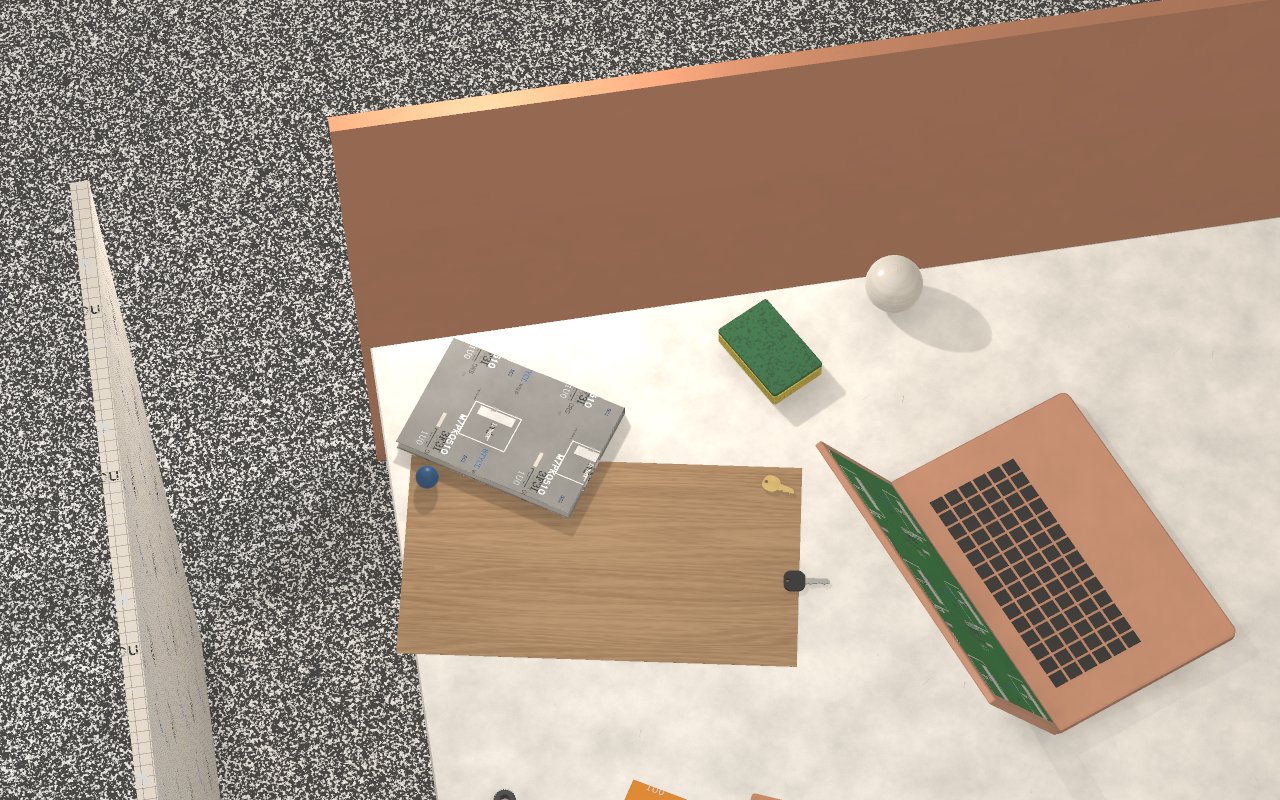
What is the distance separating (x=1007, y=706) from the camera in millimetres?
4386

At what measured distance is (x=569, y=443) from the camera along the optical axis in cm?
471.0

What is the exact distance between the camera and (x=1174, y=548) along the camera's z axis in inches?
182.81

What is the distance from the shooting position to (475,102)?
4.82 meters

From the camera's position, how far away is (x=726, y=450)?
4.72m

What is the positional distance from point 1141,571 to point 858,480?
353 mm

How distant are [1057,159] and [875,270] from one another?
458 millimetres

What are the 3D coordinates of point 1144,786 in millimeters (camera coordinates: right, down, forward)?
(548, 420, 4521)

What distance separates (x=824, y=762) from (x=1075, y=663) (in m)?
0.30

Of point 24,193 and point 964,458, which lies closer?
point 964,458

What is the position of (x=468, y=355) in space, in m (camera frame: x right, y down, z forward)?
(-0.196, -0.051, 4.765)

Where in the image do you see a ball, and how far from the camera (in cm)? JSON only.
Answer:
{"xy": [894, 284], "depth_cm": 475.0}

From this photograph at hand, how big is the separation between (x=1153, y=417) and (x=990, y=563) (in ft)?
0.89

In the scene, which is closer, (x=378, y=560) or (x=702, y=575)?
(x=702, y=575)

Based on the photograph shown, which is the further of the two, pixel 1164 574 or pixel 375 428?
pixel 375 428

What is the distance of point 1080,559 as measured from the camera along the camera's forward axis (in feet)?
15.21

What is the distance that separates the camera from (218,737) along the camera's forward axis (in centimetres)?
534.5

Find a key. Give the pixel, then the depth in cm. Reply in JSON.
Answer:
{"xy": [800, 581], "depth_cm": 463.9}

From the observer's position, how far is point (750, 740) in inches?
179.21
